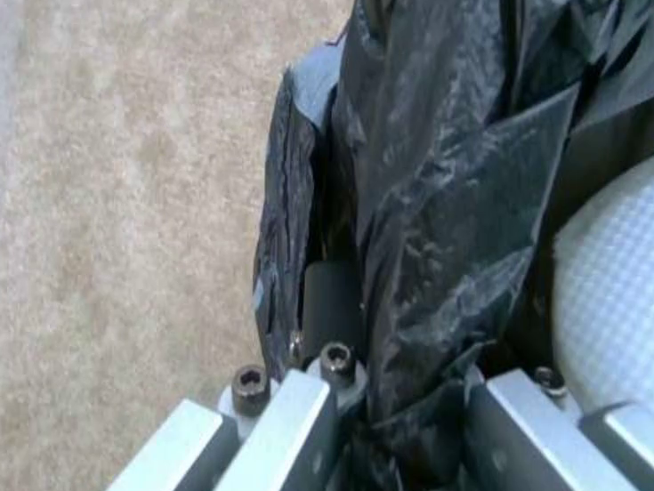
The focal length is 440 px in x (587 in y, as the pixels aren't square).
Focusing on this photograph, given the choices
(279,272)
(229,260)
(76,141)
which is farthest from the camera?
(76,141)

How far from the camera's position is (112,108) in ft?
1.97

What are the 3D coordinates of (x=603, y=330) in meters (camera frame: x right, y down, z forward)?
(0.095, 0.022, 0.147)

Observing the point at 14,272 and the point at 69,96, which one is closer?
the point at 14,272

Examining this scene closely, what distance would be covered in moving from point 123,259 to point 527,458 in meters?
0.48

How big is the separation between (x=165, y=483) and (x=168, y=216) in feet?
1.55

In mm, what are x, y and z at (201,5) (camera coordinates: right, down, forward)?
(-203, -292, 706)

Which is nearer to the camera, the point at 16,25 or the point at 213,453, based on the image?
the point at 213,453

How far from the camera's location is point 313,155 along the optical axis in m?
0.12

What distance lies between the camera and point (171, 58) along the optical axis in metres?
0.65

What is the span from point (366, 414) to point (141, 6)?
0.76 m

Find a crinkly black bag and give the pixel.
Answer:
(453, 156)

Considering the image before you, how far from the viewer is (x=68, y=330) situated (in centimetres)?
44.6

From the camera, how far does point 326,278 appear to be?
117mm

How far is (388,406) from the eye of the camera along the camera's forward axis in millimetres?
91

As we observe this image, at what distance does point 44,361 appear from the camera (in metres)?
0.43

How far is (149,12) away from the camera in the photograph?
702 mm

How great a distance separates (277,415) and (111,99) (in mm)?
626
